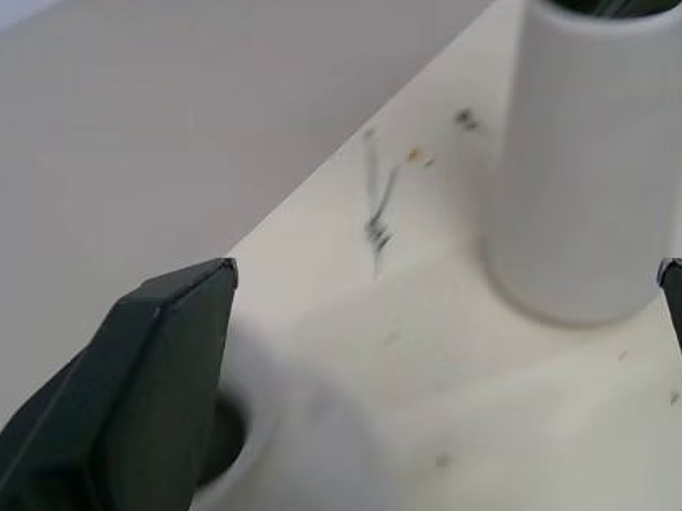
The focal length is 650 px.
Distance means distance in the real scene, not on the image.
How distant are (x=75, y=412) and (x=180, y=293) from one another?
2.2cm

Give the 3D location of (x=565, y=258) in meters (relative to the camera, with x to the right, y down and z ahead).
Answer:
(0.090, 0.001, 0.252)

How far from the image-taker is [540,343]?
0.275 metres

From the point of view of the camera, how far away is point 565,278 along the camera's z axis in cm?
25.9

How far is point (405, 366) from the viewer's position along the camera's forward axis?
0.916 feet

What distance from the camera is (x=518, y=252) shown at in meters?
0.274

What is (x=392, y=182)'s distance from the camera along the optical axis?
36.4 cm

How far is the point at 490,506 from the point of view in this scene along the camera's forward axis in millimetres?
230

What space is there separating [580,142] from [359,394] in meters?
0.135

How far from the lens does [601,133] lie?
21.3 cm

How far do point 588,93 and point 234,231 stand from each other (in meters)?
0.209

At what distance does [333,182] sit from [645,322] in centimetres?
18.4

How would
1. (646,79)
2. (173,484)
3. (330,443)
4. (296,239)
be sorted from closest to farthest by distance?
(173,484)
(646,79)
(330,443)
(296,239)

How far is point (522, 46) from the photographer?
225mm

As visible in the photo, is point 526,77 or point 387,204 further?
point 387,204

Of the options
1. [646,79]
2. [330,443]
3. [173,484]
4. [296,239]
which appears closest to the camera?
[173,484]

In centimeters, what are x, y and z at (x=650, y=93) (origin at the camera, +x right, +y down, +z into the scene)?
(10.0, -5.3, 20.0)

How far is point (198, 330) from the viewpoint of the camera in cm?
8.5

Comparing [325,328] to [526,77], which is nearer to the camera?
[526,77]

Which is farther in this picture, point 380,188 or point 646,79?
point 380,188

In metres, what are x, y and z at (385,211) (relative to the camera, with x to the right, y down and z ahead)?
(0.025, -0.024, 0.349)
